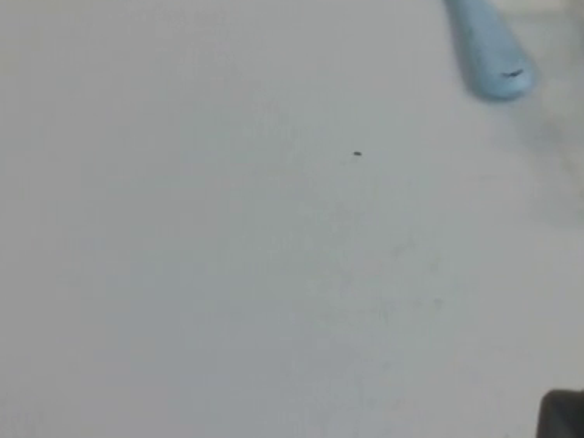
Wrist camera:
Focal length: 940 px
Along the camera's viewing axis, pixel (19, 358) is 289 millimetres out.
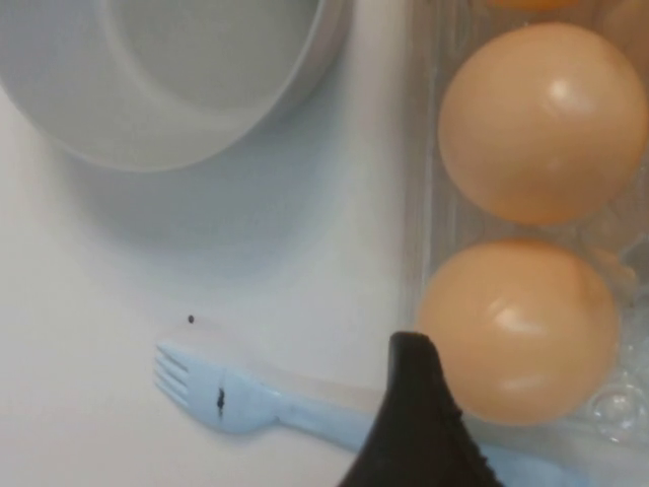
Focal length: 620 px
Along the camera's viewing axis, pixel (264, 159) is 211 millimetres out.
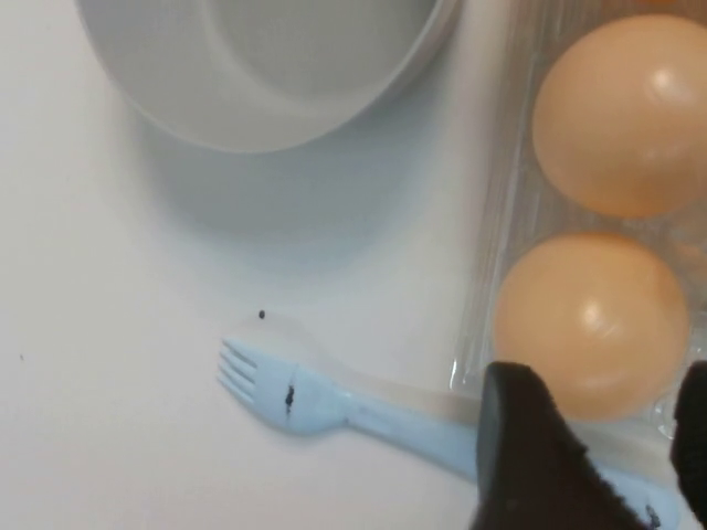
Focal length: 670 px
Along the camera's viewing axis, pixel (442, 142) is 207 millimetres out.
